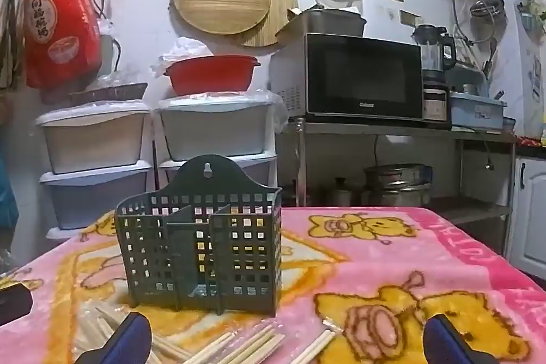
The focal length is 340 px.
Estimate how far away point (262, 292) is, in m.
0.333
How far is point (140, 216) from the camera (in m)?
0.325
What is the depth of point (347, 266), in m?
0.424
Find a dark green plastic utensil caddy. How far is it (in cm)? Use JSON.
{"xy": [201, 242], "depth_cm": 33.5}
